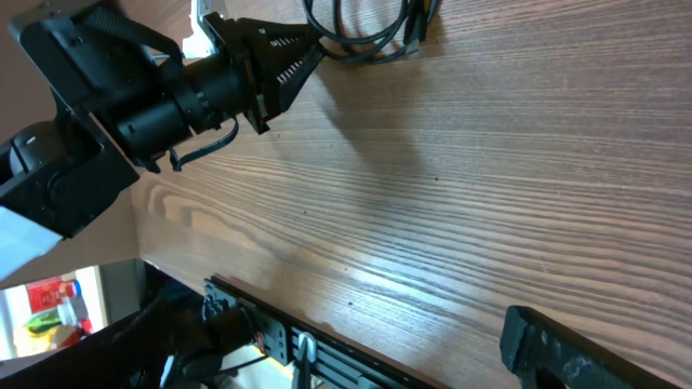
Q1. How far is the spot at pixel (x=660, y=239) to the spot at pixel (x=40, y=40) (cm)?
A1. 42.1

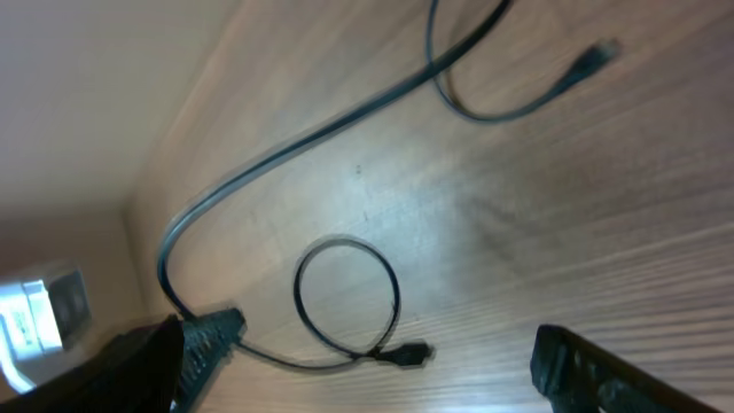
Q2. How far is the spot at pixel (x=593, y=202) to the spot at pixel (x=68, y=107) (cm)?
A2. 77.6

